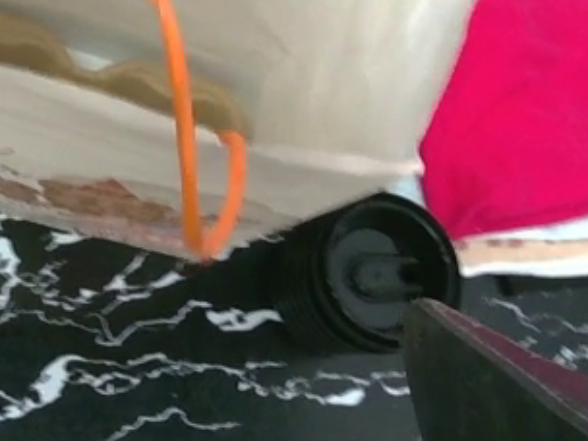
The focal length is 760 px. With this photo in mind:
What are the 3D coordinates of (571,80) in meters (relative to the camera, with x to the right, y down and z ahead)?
(0.192, -0.098, 0.558)

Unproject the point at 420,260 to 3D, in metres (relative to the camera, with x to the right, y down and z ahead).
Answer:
(0.072, 0.023, 0.455)

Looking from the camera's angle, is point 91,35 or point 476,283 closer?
point 91,35

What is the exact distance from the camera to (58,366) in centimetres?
43.4

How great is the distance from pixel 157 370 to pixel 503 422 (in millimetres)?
372

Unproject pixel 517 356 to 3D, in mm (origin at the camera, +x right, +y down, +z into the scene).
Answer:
(32, 20, 114)

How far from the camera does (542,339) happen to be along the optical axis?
57.0cm

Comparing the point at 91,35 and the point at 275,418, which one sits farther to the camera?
the point at 275,418

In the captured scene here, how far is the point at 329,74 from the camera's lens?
0.374 metres

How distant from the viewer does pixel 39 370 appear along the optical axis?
0.429 meters

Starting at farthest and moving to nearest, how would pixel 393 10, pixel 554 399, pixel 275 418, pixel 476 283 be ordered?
pixel 476 283
pixel 275 418
pixel 393 10
pixel 554 399

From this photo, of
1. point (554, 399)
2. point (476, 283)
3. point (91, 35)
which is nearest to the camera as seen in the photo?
point (554, 399)

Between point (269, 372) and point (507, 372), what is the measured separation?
1.271 feet

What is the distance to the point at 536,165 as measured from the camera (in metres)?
0.531

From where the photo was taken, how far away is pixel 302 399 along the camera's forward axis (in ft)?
1.604

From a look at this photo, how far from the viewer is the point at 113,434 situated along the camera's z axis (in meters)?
0.438

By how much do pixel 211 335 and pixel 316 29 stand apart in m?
0.198

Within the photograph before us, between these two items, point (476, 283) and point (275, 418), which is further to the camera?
point (476, 283)

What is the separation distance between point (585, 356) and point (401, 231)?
21.1 cm

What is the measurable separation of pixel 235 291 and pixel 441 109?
18.4cm

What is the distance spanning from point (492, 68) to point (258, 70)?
0.573 feet

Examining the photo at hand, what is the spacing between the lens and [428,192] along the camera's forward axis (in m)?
0.515

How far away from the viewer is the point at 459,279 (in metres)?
0.443
